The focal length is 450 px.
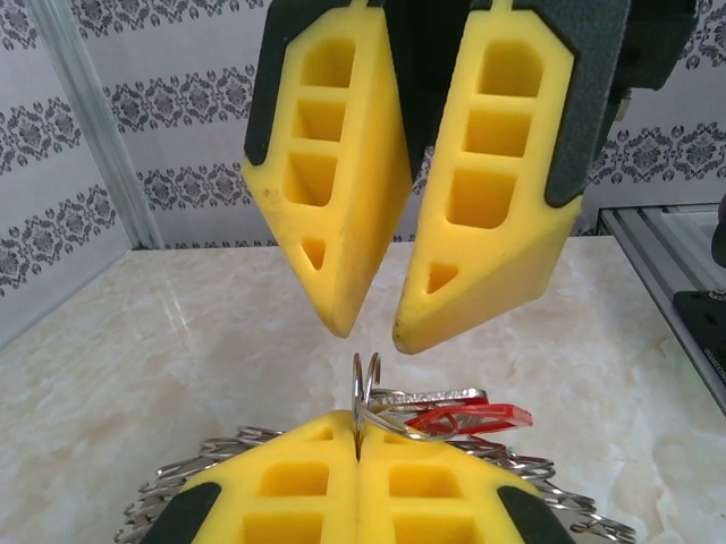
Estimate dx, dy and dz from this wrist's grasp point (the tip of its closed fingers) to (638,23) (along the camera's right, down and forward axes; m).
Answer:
(0.060, -0.089, 0.001)

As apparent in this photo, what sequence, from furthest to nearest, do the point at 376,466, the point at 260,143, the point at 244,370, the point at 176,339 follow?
the point at 176,339 → the point at 244,370 → the point at 260,143 → the point at 376,466

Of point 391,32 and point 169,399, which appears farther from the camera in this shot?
point 169,399

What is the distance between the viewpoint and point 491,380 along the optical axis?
368mm

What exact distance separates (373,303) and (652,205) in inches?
15.99

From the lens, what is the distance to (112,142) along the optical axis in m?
0.705

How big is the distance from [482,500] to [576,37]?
0.242 ft

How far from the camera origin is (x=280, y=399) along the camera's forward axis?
1.263 ft

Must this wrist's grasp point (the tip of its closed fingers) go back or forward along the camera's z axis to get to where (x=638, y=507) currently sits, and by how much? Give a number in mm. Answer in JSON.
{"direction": "forward", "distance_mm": 169}

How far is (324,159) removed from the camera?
8.7 cm

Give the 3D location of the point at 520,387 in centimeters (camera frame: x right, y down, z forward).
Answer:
(13.2, 9.0, 35.7)

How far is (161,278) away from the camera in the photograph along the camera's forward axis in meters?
0.621

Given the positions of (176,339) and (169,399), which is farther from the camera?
(176,339)

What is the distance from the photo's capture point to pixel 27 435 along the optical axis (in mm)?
389

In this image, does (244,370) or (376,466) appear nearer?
(376,466)

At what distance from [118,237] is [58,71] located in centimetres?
25.7

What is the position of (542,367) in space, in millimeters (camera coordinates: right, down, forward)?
(157, 77, 371)

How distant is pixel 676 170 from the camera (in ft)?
1.835

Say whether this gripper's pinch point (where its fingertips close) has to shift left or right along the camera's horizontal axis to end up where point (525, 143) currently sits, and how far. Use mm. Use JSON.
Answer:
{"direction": "right", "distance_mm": 28}

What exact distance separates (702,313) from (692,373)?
3.05 inches

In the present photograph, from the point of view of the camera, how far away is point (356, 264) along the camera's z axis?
9.4 centimetres

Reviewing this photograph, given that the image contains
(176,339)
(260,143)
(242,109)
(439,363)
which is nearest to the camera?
(260,143)

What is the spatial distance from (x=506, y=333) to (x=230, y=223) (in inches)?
19.81

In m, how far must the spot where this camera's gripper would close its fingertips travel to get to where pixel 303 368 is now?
0.329

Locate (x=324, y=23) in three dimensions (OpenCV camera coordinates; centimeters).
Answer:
(-0.6, -5.1, 8.9)

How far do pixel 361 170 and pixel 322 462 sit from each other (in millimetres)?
53

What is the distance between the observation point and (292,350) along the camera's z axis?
44.0cm
